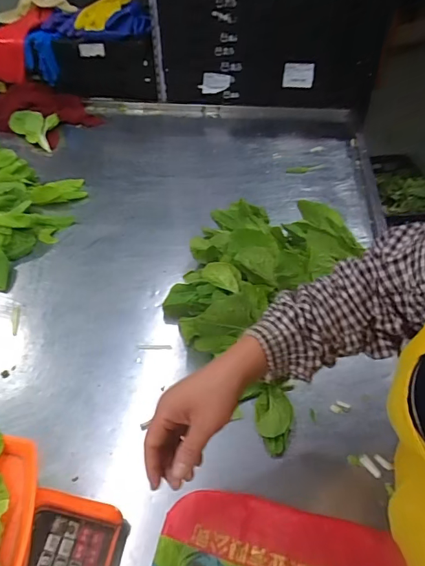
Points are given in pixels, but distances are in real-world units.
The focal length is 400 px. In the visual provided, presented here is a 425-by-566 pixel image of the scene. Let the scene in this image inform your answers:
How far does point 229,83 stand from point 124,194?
18.79 inches

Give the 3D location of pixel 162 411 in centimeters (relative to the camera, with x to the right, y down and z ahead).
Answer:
(-4.9, 12.3, 38.2)

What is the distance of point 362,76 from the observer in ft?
3.48

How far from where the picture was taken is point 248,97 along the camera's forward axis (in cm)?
115.3

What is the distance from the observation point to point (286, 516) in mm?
488

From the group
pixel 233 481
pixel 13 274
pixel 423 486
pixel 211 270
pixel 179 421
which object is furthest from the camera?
pixel 13 274

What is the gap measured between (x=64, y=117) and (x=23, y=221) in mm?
602

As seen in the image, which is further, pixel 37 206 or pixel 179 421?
pixel 37 206

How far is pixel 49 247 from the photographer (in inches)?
33.20

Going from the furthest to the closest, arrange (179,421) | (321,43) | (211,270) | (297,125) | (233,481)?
1. (297,125)
2. (321,43)
3. (211,270)
4. (233,481)
5. (179,421)

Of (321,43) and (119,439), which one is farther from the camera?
(321,43)

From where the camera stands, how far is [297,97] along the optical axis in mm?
1136

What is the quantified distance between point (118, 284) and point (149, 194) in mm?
301

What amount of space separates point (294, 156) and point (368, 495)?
0.78m

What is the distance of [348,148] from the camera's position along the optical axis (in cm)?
102.3

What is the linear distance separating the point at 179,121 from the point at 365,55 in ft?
1.77

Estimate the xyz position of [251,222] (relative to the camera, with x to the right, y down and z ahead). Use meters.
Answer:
(0.071, -0.111, 0.733)

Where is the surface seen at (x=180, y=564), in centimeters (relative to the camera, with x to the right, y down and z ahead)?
(-3.7, 31.9, 45.7)

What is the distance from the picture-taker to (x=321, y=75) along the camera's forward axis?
106.5 centimetres

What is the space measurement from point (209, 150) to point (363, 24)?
49.0cm

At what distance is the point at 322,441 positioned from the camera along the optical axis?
22.00 inches

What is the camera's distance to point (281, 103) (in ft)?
3.80
